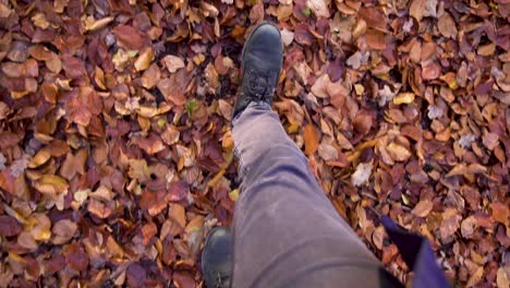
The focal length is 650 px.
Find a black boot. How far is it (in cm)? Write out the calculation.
Position in the image: (260, 66)
Edge pixels: (237, 115), (270, 24)
Span in pixels = sqrt((270 - 237)^2 + (115 - 24)^2) = 97 px
Actual span ≈ 24.5 cm
Depth = focal length * actual span / span in pixels = 650 * 24.5 / 97 = 164.2 cm
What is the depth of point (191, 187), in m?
1.64
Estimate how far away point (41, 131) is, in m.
1.56
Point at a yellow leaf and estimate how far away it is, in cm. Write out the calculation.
Position in the image: (51, 184)
Edge pixels: (34, 183), (68, 186)
Span in pixels = sqrt((68 - 34)^2 + (186 - 183)^2) = 34 px
Actual span ≈ 8.1 cm
Depth = focal length * actual span / span in pixels = 650 * 8.1 / 34 = 154.9 cm
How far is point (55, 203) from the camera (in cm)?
156.0
